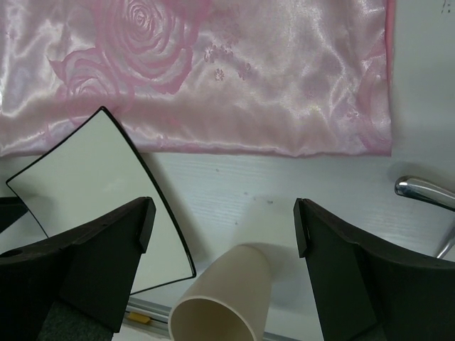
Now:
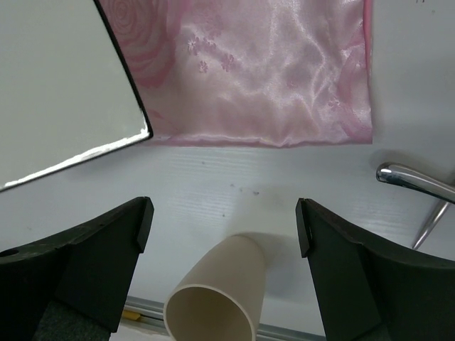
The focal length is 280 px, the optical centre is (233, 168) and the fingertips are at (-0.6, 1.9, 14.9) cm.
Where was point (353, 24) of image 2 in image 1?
[375, 34]
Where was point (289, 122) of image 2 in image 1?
[306, 132]
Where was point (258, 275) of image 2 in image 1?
[265, 287]
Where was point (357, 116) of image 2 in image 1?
[376, 128]
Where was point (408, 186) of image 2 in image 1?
[426, 200]
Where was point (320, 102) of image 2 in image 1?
[339, 113]
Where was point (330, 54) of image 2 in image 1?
[350, 64]
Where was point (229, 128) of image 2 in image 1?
[244, 136]
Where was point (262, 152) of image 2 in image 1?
[278, 161]
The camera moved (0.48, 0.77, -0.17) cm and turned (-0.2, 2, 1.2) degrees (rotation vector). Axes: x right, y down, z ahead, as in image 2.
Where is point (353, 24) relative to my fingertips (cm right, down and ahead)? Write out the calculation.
Match in image 1: (375, 34)
Lens distortion: small
Without the rotation = (375, 34) rotated by (0.2, -2, -1.2) degrees = (360, 32)
Shift in y = 32 - 24 = 8 px, too small to triangulate
Depth by eye ≈ 21.9 cm
Right of the camera ≈ 9.5 cm
Down from the camera ≈ -11.4 cm
Offset = (right, down, depth) - fingertips = (9.5, -11.4, 21.9) - (-0.6, 1.9, 14.9) = (10.1, -13.3, 7.0) cm
Between the fingers? no
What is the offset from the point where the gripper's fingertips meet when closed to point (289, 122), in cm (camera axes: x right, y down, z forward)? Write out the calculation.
Match in image 1: (306, 132)
Lens distortion: small
Without the rotation = (306, 132) rotated by (0.2, -2, -1.2) degrees = (295, 130)
Shift in y = 130 - 122 = 8 px, too small to triangulate
Depth by eye ≈ 25.3 cm
Right of the camera = (x - centre x) * depth / focal length = (289 - 233) * 25.3 / 280 = 5.1 cm
Down from the camera = (y - centre y) * depth / focal length = (122 - 168) * 25.3 / 280 = -4.2 cm
Offset = (right, down, depth) - fingertips = (5.1, -4.2, 25.3) - (-0.6, 1.9, 14.9) = (5.7, -6.1, 10.4) cm
Between the fingers? no
